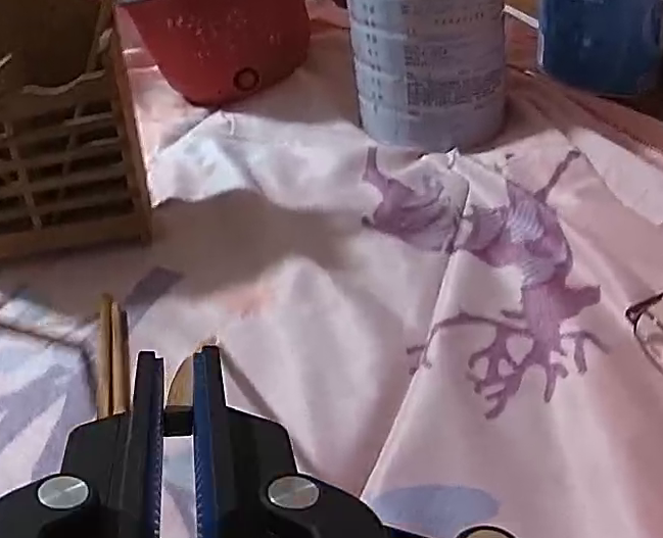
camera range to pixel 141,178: 386 mm
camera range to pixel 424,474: 259 mm
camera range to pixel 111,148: 361 mm
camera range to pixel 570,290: 333 mm
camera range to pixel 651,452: 247 mm
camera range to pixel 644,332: 301 mm
